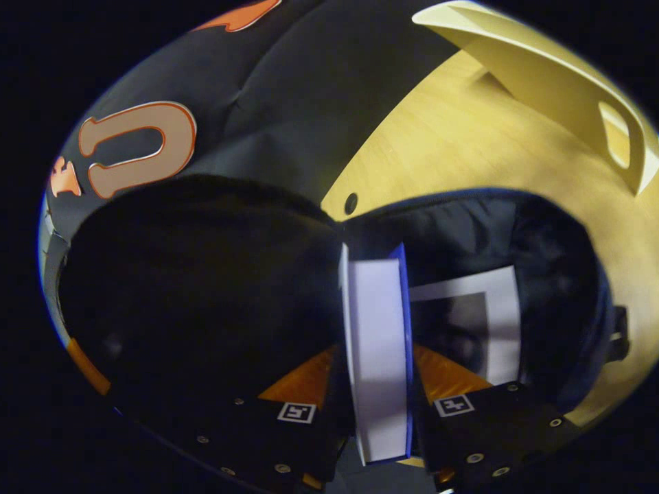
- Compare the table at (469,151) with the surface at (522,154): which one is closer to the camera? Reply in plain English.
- The surface at (522,154), by the look of it.
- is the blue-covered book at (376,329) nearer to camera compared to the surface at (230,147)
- yep
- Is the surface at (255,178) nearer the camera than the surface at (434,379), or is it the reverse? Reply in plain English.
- The surface at (434,379), by the look of it.
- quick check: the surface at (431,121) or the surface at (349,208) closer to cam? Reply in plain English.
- The surface at (431,121) is nearer the lens.
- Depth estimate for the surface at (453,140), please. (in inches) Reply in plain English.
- It's 9.3 inches away.
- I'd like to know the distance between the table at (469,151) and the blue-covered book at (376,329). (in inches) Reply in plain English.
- 10.5 inches
